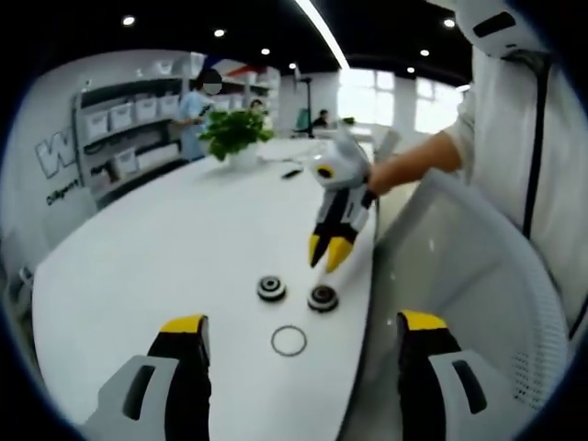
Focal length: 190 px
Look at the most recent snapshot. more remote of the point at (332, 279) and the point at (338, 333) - the point at (332, 279)
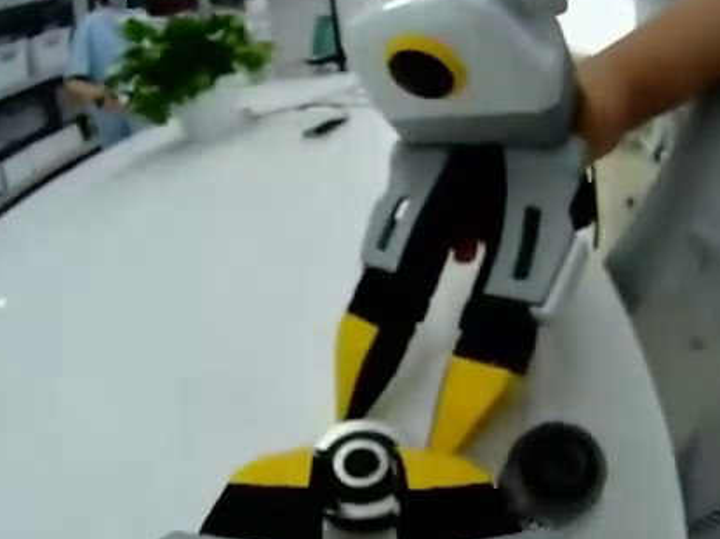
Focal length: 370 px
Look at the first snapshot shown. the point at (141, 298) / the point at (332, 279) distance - 339mm
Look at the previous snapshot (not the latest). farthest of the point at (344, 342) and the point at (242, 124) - the point at (242, 124)
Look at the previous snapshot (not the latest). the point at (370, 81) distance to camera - 3754mm
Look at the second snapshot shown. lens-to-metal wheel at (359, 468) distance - 117mm
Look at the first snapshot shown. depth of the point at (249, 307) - 256mm
